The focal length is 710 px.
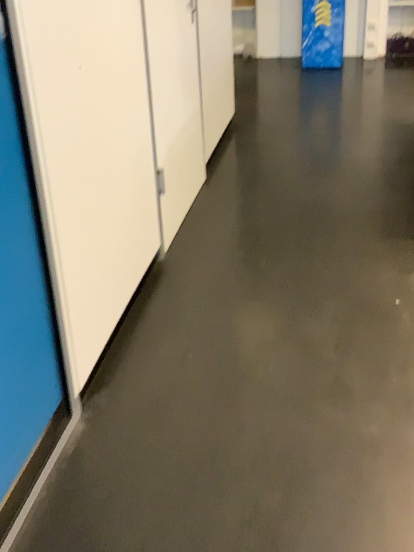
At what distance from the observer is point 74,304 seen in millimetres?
2194

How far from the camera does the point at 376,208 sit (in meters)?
3.59

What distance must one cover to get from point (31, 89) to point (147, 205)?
48.2 inches

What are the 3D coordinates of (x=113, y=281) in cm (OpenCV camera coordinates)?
(-35, 2, 265)

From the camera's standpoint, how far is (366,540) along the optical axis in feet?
6.10

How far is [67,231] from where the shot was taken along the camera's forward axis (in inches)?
82.9

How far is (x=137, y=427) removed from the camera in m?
2.26

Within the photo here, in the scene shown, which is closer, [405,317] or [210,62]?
[405,317]

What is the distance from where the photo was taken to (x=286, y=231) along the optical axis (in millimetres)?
3408

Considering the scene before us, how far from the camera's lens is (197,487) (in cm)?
203

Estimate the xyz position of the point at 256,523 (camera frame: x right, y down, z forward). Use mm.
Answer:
(128, 638, 1913)

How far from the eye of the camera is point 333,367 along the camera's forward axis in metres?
2.48

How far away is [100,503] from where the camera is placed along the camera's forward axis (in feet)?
6.55

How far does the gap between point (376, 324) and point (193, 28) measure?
1930 millimetres

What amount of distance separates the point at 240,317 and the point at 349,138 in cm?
221

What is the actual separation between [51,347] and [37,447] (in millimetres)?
293

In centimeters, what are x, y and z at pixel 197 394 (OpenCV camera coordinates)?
(-3, 39, 238)

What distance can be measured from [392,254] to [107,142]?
1.42m

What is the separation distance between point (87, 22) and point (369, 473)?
159 cm
